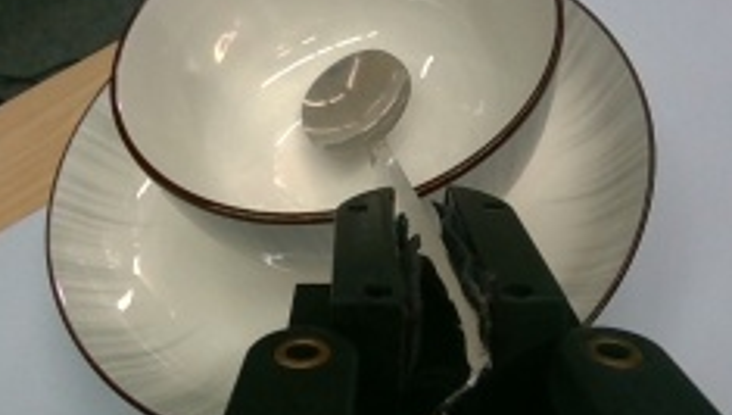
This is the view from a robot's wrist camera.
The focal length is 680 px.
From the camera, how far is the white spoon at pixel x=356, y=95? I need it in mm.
204 millimetres
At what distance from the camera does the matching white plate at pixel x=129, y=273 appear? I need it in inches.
8.2 inches
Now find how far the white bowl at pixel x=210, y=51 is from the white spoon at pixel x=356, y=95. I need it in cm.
4.5 centimetres
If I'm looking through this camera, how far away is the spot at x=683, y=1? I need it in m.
0.247 metres
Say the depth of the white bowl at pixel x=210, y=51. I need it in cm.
20.0 centimetres
